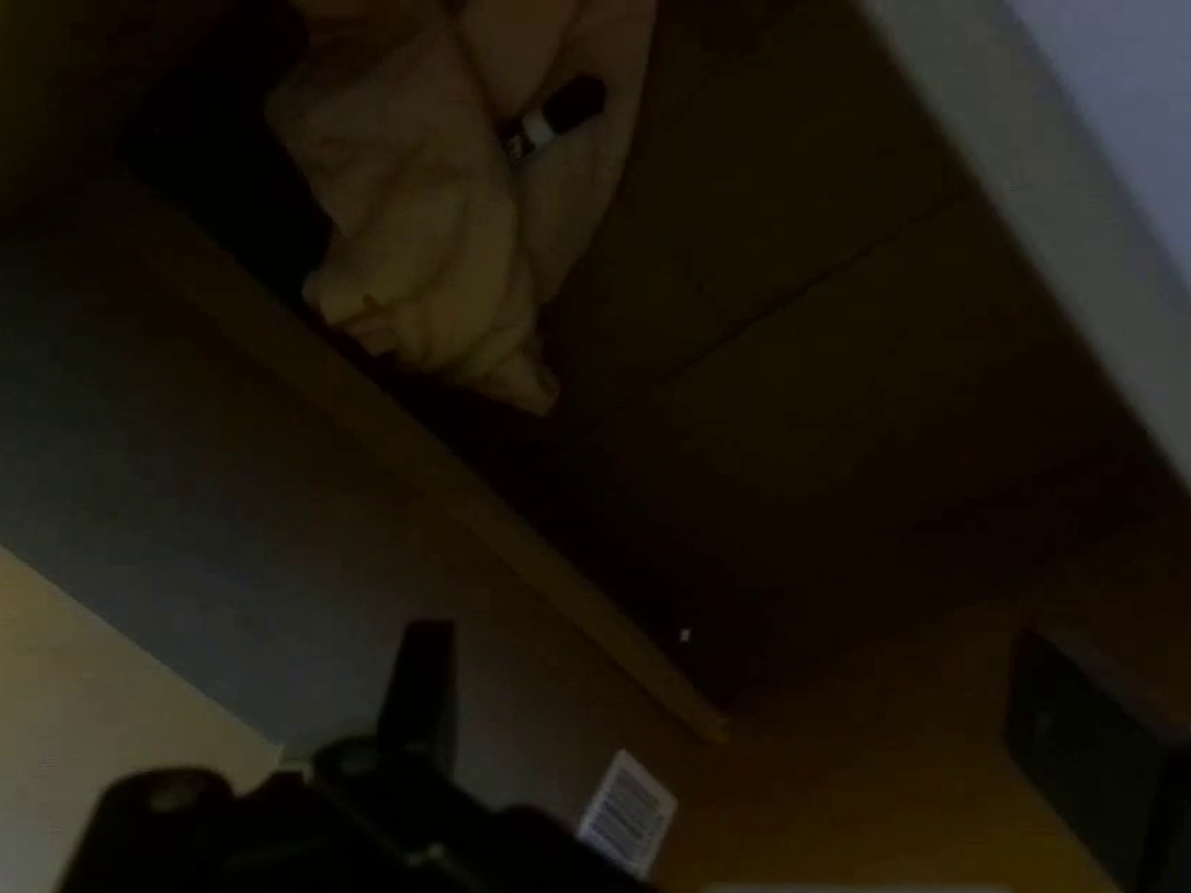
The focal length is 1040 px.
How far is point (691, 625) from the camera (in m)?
0.74
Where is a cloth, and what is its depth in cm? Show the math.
Position in the image: (437, 182)
Opposite edges: (273, 132), (606, 210)
Apparent size = √((606 − 273)² + (210 − 132)²) = 342 px
Actual size ≈ 16.6 cm
Distance from the camera = focal length × actual size ÷ apparent size = 1040 × 16.6 ÷ 342 = 50.5 cm
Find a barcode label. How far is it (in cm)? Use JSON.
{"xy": [626, 814], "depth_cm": 59.9}
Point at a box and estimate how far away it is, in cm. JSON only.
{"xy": [113, 466], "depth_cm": 44.1}
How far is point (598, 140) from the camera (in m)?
0.50
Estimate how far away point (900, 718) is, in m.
0.55
